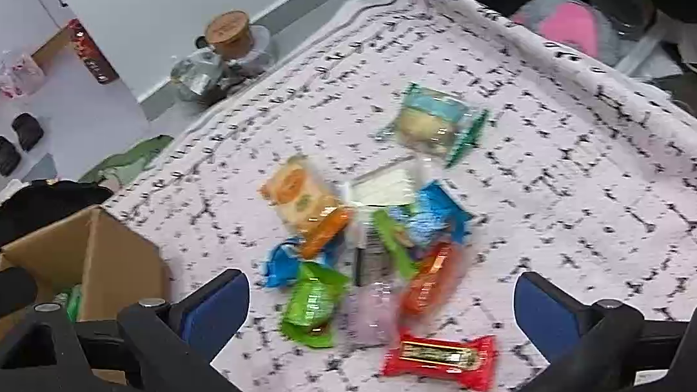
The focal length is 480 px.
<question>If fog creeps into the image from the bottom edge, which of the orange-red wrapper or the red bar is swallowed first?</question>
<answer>the red bar</answer>
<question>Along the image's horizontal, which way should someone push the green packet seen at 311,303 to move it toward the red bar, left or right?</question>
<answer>right</answer>
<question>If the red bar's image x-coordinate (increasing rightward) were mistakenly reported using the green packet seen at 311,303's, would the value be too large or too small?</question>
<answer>too small</answer>
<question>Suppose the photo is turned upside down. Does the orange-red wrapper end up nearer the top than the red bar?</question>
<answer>no</answer>
